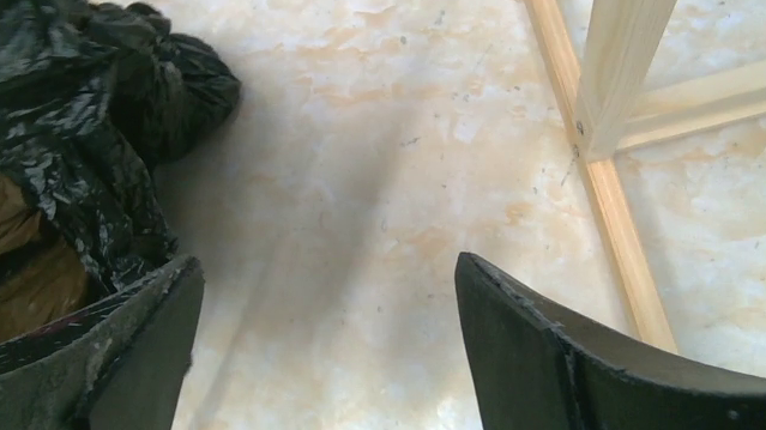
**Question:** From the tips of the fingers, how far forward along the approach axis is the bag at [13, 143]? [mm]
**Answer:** 34

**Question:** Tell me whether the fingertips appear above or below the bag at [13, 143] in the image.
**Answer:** below

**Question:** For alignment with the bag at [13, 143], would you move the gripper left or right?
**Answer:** left

